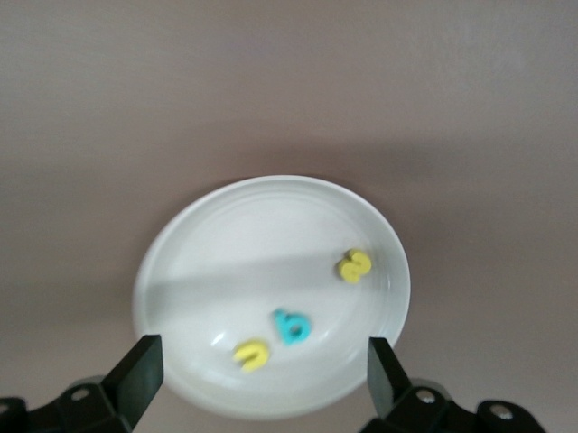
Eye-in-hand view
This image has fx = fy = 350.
### How far apart are pixel (438, 195) and pixel (163, 61) in real space, point to point (cm)?
Roughly 21.8 centimetres

### Camera distance of pixel (161, 179) (cm)?
Roughly 24.1 centimetres

### How much distance separates the camera from pixel (163, 61) (cm)?
Roughly 22.0 centimetres

### camera distance: pixel (82, 136) less than pixel (377, 408)? Answer yes or no.
No

### Calculate the distance from pixel (207, 267) to pixel (473, 413). (in cm)
Roughly 19.4 centimetres

### How distant is pixel (161, 179) from pixel (377, 408) (cm)?
Roughly 19.1 centimetres

### how about pixel (438, 195), is it farther than 56 centimetres from the camera
Answer yes or no.
No

### What's the camera's distance to pixel (207, 267) (cm)?
Roughly 25.8 centimetres

